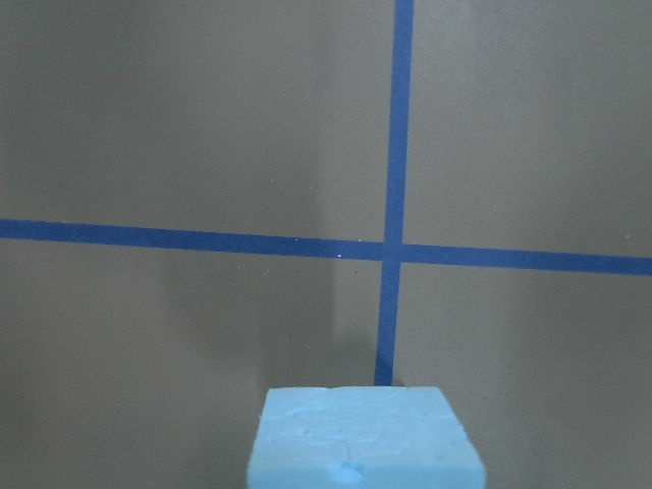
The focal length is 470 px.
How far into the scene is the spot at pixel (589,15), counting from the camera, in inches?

The camera is 10 inches from the spot at pixel (589,15).

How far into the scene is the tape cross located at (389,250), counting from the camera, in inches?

The camera is 10 inches from the tape cross located at (389,250).

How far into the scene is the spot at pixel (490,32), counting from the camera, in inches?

The camera is 10 inches from the spot at pixel (490,32).

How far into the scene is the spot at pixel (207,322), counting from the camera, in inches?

The camera is 10 inches from the spot at pixel (207,322).

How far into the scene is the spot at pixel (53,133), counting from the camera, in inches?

The camera is 10 inches from the spot at pixel (53,133).

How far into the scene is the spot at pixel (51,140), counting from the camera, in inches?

The camera is 10 inches from the spot at pixel (51,140).

